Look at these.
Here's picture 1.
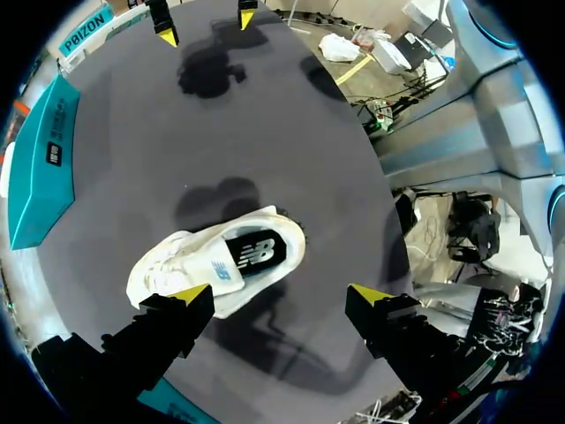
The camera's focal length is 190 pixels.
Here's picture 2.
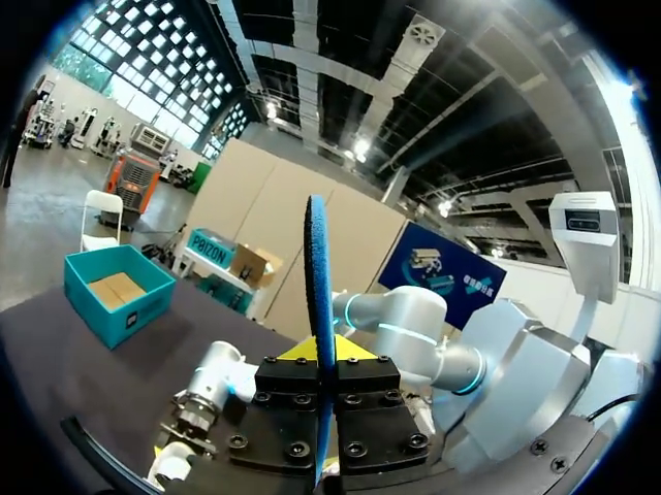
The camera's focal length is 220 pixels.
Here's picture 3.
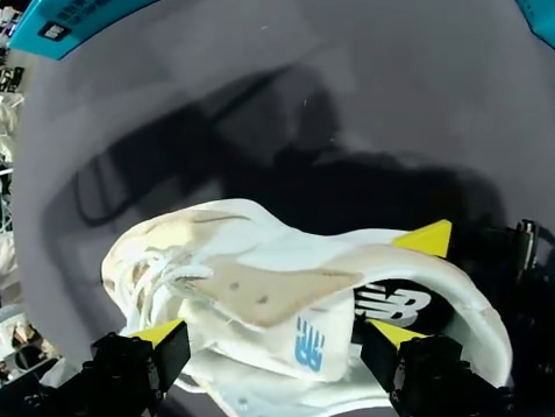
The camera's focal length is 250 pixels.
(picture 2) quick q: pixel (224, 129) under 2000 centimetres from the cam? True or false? True
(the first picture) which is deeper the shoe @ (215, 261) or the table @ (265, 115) The table
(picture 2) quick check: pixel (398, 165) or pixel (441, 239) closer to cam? Pixel (441, 239)
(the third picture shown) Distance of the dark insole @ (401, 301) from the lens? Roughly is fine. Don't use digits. Thirteen centimetres
